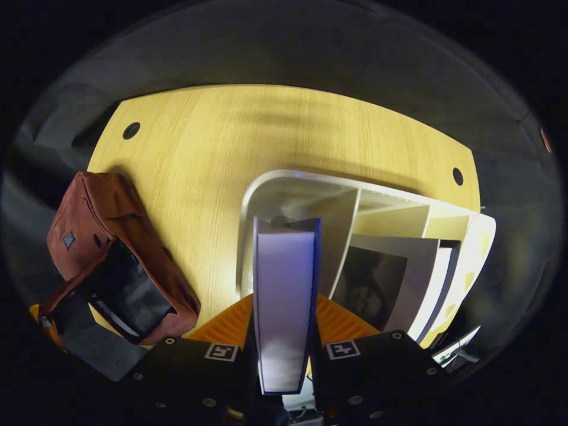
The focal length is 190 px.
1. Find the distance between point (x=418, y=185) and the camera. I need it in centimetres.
33.3 centimetres
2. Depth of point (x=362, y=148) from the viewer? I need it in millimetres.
328 millimetres
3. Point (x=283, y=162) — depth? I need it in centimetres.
31.4 centimetres
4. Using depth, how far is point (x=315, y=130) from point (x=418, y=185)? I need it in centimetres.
25.8 centimetres
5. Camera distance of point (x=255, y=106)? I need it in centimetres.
31.8 centimetres
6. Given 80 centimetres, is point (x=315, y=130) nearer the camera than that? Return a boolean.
True
